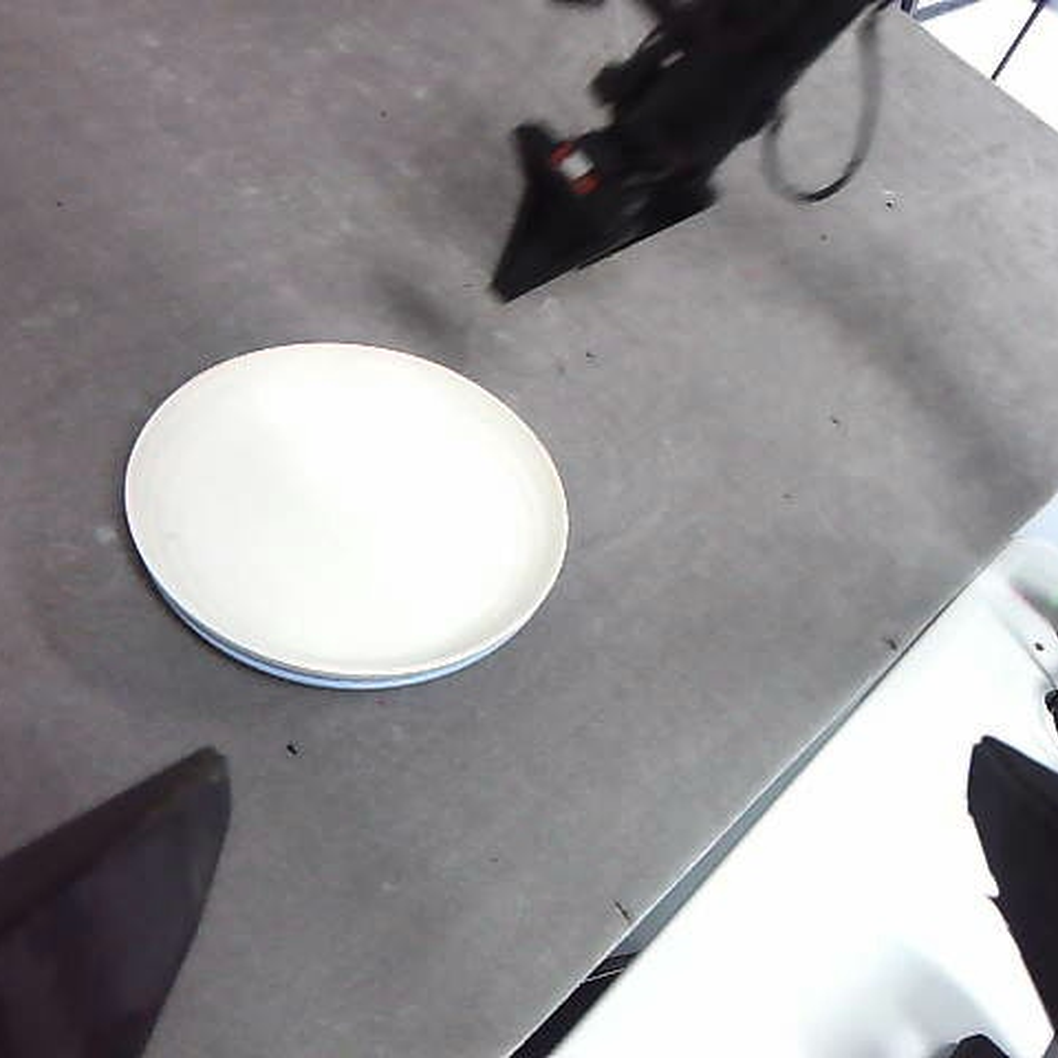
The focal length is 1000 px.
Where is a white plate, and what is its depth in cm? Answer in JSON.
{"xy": [349, 516], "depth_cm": 50.0}
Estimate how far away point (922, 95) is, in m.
0.923
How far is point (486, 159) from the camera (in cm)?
69.6
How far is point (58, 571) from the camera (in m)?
0.447
